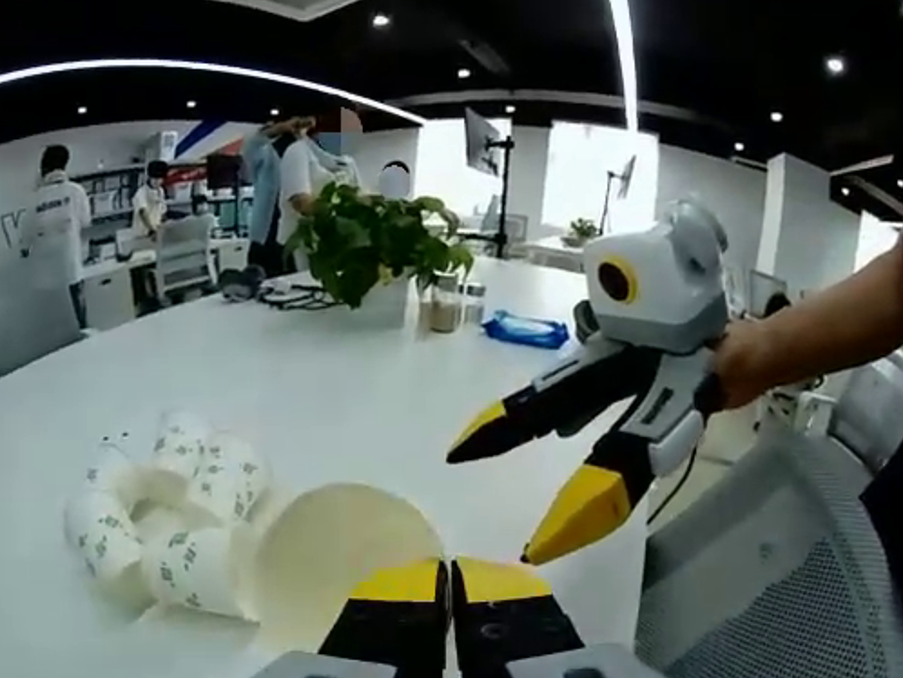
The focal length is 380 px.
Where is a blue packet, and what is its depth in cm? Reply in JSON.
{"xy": [526, 330], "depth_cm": 77.6}
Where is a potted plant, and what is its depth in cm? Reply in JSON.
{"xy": [376, 243], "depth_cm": 68.9}
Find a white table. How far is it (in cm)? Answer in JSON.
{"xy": [310, 370], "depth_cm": 59.6}
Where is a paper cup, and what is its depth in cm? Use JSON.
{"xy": [341, 557], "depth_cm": 11.4}
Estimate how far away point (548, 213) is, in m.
5.28
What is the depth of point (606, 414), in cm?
53.7
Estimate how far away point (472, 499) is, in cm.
36.4
